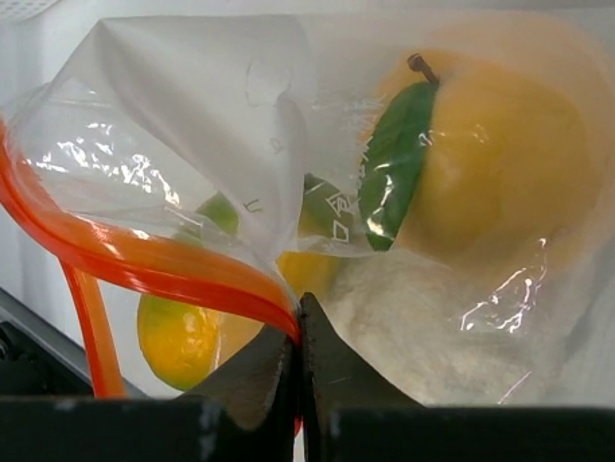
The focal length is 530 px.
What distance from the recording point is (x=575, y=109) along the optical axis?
0.757 feet

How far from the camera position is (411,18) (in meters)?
0.272

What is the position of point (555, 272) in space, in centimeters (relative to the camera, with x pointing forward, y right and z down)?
(23.9, 11.3, 1.9)

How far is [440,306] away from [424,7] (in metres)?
0.149

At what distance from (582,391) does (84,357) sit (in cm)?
46.2

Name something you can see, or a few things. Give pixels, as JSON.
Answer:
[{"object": "orange fruit", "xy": [494, 156]}, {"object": "zip-top bag", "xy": [199, 103]}]

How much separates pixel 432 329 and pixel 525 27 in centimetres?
14.7

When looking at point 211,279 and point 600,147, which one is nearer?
point 211,279

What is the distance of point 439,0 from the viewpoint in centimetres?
26.3

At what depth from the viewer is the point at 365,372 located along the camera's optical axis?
0.097 m

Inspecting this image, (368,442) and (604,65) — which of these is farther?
(604,65)

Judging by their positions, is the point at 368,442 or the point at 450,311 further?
the point at 450,311

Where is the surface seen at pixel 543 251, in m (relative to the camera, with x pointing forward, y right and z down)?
(0.240, 0.107, 0.009)

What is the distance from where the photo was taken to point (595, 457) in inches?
1.27

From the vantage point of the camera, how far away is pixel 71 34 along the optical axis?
1.512 ft

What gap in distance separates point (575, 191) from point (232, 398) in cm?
20.2

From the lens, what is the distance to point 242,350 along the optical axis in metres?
0.109

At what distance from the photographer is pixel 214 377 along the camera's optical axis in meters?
0.094
